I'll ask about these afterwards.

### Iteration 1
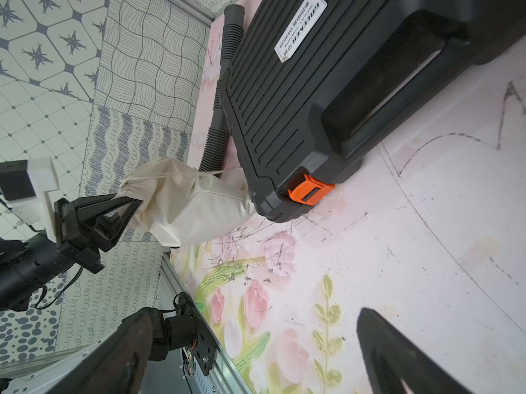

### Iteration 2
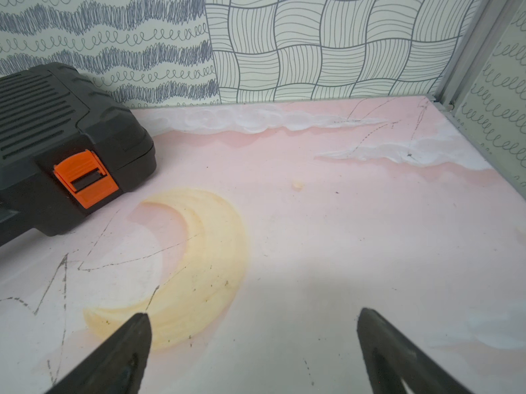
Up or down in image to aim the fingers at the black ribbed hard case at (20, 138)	up
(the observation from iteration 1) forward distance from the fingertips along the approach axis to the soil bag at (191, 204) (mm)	260
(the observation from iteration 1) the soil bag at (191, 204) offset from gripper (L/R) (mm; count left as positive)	103
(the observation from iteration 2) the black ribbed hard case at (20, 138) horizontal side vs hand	left
